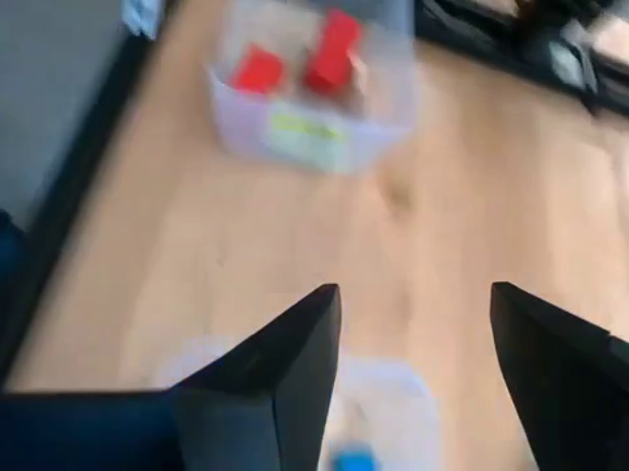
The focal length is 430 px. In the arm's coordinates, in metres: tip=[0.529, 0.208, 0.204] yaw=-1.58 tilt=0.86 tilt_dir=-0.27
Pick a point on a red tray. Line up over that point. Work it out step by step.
Red tray: at (305, 90)
Where the gripper would land: (297, 390)
Error right in the picture ≈ -0.015 m
Error up in the picture ≈ 0.239 m
Picture right, in the arm's axes = (cos(yaw), sin(yaw)) = (cos(-1.58), sin(-1.58)) = (-0.009, -1.000)
Picture up, in the arm's axes = (-sin(yaw), cos(yaw)) = (1.000, -0.009)
Move = error right × picture right + error up × picture up = -0.015 × (-0.009, -1.000) + 0.239 × (1.000, -0.009) = (0.239, 0.013) m
New position = tip + move = (0.529, 0.208) + (0.239, 0.013) = (0.768, 0.221) m
Length of the move = √(0.239² + 0.013²) = 0.239 m
Lined up before moving (within 0.02 m)? 0.239 ≥ 0.02, so no
